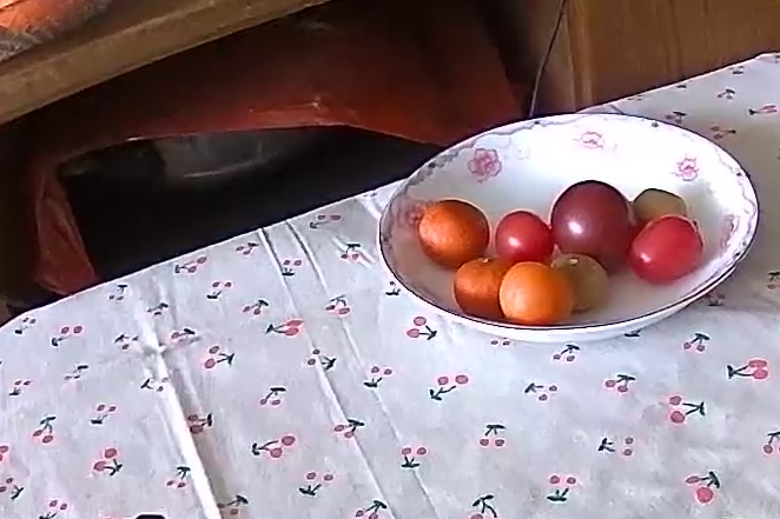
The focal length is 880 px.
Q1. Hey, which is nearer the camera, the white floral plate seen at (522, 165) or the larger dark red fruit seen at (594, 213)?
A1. the larger dark red fruit

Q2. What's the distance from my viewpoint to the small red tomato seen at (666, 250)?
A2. about 37.2 centimetres

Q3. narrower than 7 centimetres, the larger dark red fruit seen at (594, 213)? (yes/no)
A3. yes

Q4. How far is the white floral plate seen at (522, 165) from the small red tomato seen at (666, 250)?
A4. about 11.9 centimetres

